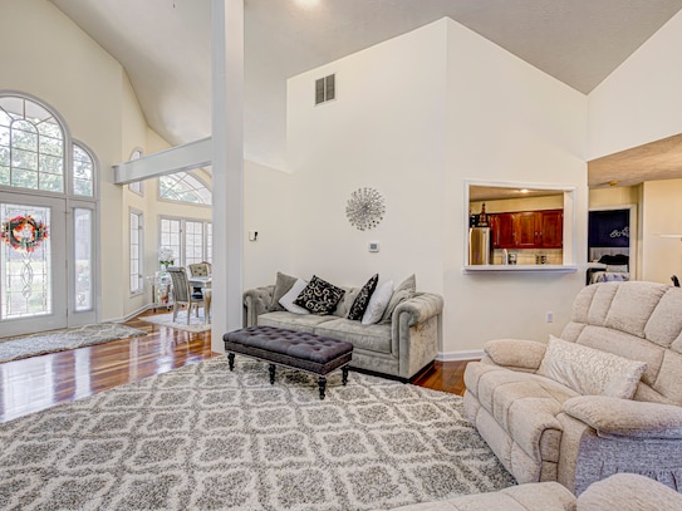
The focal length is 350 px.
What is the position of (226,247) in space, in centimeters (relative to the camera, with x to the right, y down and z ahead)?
(-134, -8, 404)

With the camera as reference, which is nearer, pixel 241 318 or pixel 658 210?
pixel 241 318

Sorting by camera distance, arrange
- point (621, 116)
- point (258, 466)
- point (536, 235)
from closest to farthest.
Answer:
point (258, 466) < point (621, 116) < point (536, 235)

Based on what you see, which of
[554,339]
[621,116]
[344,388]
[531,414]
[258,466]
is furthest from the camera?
[621,116]

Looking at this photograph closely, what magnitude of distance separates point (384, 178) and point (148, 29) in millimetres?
4193

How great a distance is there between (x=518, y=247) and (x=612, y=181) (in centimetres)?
172

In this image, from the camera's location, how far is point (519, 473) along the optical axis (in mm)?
1638

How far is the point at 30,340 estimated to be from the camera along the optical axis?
454 cm

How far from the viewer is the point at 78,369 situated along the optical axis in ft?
11.5

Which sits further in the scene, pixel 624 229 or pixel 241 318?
pixel 624 229

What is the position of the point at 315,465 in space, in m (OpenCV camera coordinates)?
(-0.14, 1.18, 1.94)

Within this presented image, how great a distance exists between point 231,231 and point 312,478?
2.93 metres

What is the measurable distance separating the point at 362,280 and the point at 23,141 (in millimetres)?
5260

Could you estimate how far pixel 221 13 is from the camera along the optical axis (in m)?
3.99

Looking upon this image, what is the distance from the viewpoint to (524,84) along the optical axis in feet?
13.5

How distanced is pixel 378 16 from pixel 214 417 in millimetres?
4344

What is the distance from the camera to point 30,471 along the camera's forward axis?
1855 mm

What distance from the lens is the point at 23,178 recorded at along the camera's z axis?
496cm

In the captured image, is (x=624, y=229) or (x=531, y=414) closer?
(x=531, y=414)

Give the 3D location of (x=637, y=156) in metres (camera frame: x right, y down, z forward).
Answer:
(3.46, -1.16, 4.09)

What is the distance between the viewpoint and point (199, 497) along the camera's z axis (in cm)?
167

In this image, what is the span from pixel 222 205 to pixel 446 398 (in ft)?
10.2

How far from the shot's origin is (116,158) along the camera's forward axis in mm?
6042
